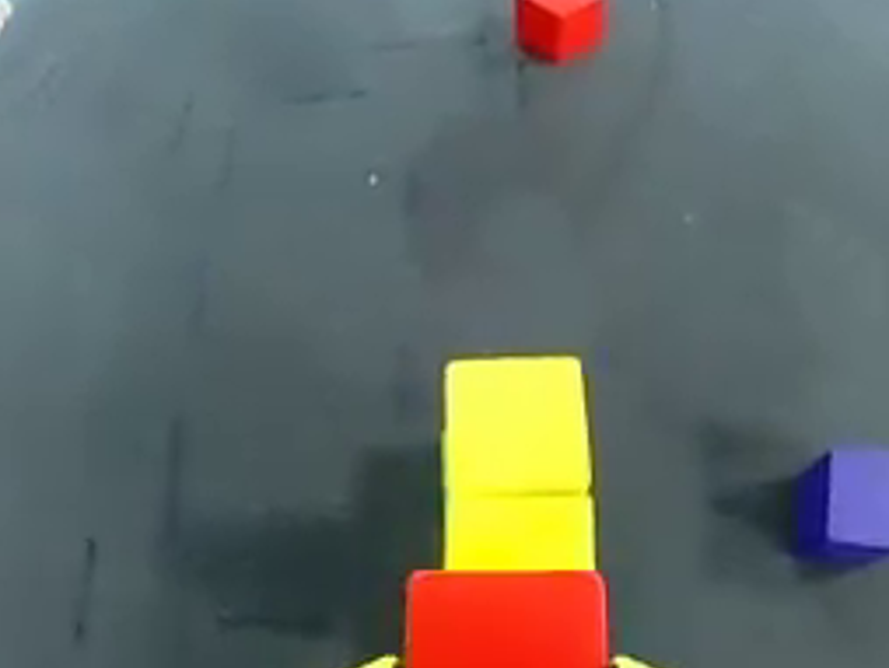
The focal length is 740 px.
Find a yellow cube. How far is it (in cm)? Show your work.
Location: (519, 442)
Edges: (446, 426), (586, 426)
Apparent size = 586 - 446 = 140 px
True size ≈ 3.0 cm
Distance = focal length · true size / apparent size = 740 · 3.0 / 140 = 15.9 cm
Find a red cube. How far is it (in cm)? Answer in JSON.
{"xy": [558, 5], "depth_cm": 29.9}
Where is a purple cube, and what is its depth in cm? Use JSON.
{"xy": [855, 494], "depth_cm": 20.9}
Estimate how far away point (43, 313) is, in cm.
27.4
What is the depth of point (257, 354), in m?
0.264
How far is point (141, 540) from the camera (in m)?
0.236
